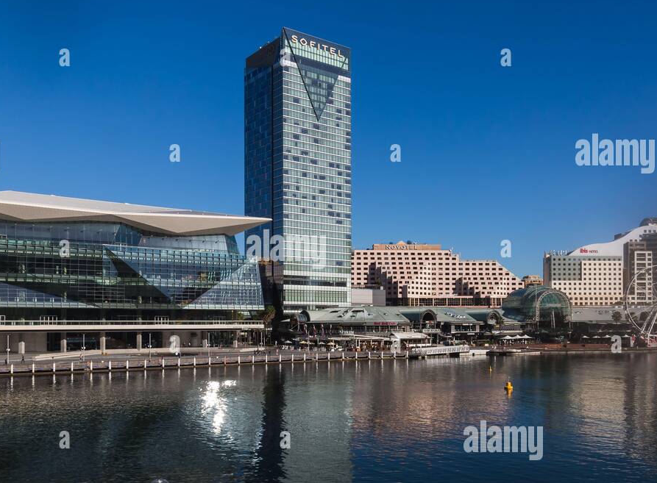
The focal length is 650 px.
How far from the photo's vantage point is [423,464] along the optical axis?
40.2 metres

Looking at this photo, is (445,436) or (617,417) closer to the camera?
(445,436)

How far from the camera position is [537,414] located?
60.3 metres

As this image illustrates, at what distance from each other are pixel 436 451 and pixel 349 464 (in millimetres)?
7100

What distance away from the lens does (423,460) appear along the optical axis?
41.2 meters

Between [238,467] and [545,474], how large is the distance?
1823 centimetres

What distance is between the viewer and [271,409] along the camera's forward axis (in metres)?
61.4

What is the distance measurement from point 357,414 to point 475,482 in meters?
23.4

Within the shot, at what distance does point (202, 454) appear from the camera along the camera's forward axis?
41.7 m

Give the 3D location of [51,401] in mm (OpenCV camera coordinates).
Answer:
(-27928, 16069, 63142)

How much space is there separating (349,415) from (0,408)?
32.4 metres

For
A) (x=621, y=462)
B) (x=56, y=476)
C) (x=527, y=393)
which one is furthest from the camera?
(x=527, y=393)

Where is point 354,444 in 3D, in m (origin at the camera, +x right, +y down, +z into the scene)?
(1.88, 14.50, 45.87)

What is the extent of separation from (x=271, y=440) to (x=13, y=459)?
17455mm

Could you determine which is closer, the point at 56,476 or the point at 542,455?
the point at 56,476

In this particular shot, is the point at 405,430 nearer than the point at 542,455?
No

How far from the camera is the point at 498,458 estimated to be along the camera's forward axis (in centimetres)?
4260

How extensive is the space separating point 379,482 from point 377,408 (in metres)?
27.1

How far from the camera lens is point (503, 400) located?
2754 inches

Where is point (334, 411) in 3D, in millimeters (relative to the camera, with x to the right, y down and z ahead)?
(541, 16009, 60558)

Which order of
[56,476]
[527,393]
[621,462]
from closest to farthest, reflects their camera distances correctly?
[56,476] < [621,462] < [527,393]

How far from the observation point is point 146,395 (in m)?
68.4

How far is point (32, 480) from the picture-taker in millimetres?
34483
